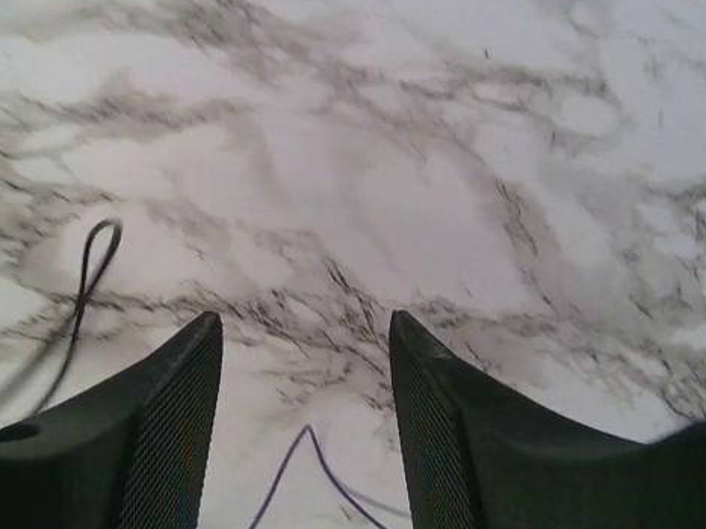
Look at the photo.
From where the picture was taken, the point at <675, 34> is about 37 centimeters away.
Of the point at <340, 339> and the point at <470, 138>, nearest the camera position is the point at <340, 339>.
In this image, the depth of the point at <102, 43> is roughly 29 centimeters.
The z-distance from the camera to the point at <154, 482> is 8 centimeters.
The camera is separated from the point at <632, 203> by 34 centimeters.
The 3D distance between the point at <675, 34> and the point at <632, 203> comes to 12 centimeters.
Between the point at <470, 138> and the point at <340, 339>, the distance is 13 centimeters.
